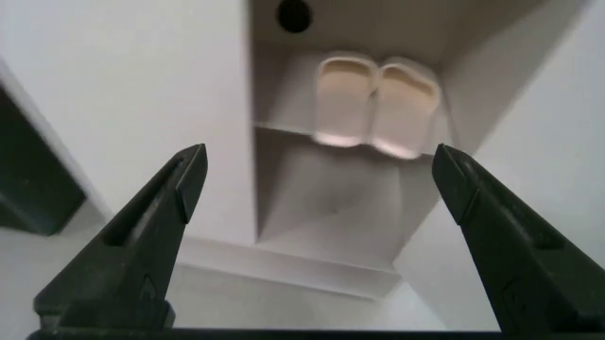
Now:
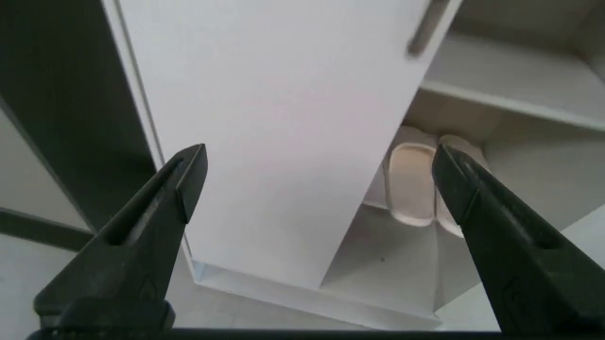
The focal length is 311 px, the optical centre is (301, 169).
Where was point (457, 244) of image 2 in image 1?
[416, 186]
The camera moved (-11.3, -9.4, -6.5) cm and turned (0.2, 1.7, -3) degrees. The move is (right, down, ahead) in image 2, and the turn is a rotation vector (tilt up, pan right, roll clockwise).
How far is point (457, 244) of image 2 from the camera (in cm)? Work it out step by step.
In image 1: (416, 186)
Lens distortion: small
Without the rotation = (416, 186) rotated by (-0.2, -1.7, 3) degrees = (405, 193)
Parallax in x = 405 − 457 = -52 px
Pixels from centre = 405 − 301 = 104 px
Depth = (focal length × move right − pixels from centre × move ahead) / parallax = (311 × (-11.3) − 104 × (-6.5)) / (-52) = (-3514.3 − (-676)) / (-52) = -2838.3 / (-52) = 54.6 cm
